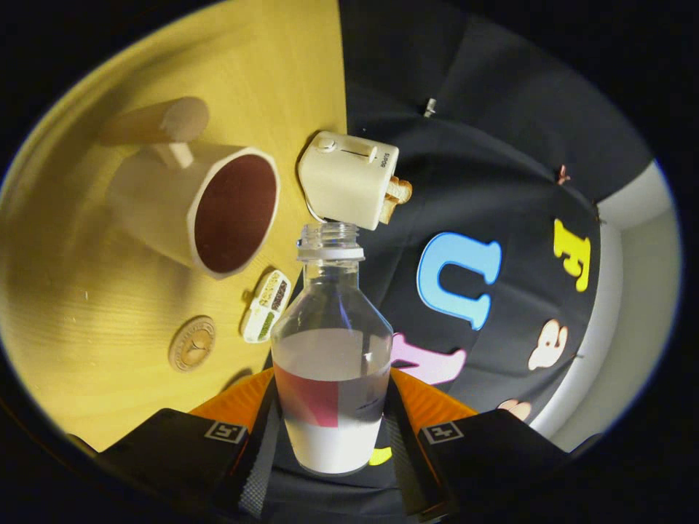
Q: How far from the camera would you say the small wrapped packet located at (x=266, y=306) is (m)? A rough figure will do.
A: 0.40
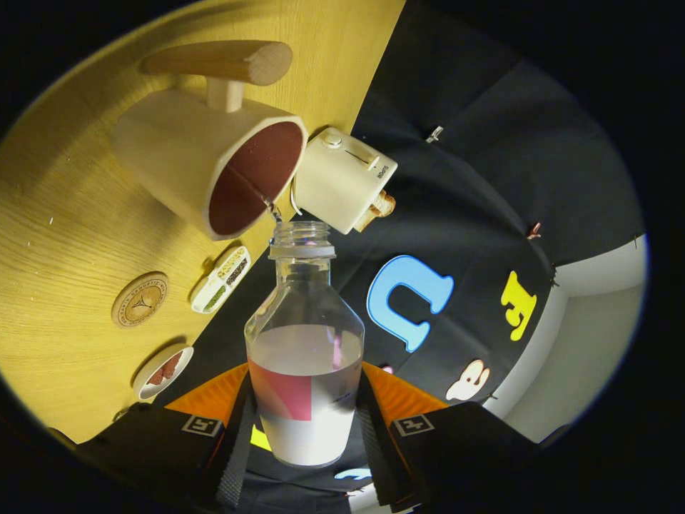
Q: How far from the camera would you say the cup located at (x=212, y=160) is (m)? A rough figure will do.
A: 0.07
